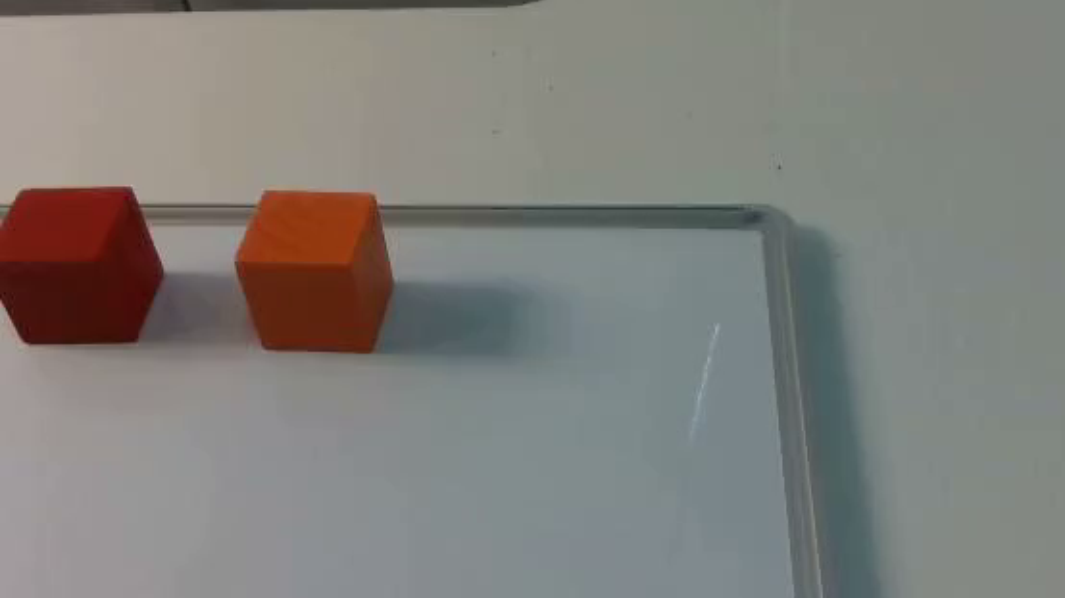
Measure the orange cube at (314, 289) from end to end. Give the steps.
Physical size ≈ 6.8 cm
Opposite edges: (314, 193), (314, 350)
Size in the image = 350 − 193 = 157 px
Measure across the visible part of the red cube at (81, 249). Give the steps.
Physical size ≈ 6.6 cm
Opposite edges: (81, 189), (81, 341)
Size in the image = 341 − 189 = 152 px
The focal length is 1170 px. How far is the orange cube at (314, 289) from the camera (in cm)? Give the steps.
Distance = focal length × physical size ÷ size in the image = 1170 × 6.8 ÷ 157 = 50.7 cm
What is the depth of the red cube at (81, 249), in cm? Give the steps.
Distance = focal length × physical size ÷ size in the image = 1170 × 6.6 ÷ 152 = 50.8 cm
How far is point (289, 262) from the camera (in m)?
0.48
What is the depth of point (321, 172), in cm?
61.3
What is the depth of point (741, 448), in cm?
47.4
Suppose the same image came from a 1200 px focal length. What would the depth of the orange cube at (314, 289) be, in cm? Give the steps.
Distance = focal length × physical size ÷ size in the image = 1200 × 6.8 ÷ 157 = 52.0 cm
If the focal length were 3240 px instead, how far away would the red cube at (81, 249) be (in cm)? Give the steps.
Distance = focal length × physical size ÷ size in the image = 3240 × 6.6 ÷ 152 = 140.7 cm
